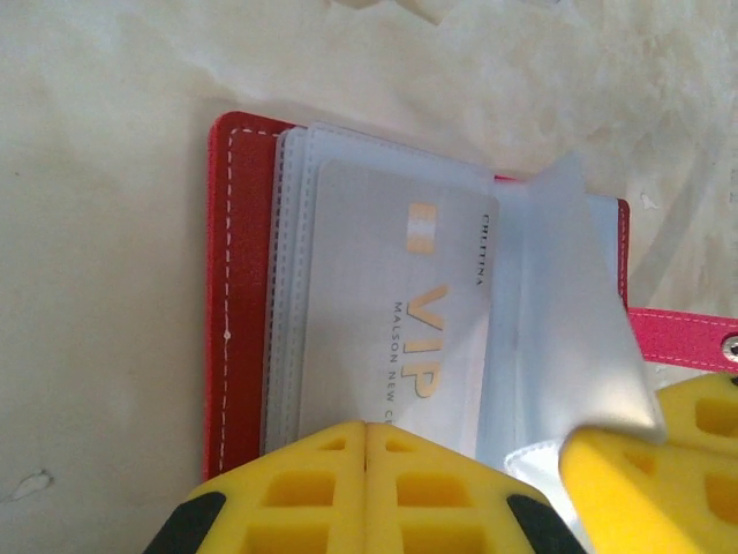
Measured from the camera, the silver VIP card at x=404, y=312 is 10 cm away.
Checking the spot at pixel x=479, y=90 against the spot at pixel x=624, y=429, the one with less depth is the spot at pixel x=624, y=429.
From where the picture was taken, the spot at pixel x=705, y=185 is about 24 cm away.
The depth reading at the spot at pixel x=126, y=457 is 8 cm.
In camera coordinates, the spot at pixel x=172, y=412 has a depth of 8 cm.
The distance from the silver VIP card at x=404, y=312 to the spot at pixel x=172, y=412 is 5 cm.
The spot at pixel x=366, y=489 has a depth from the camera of 7 cm.
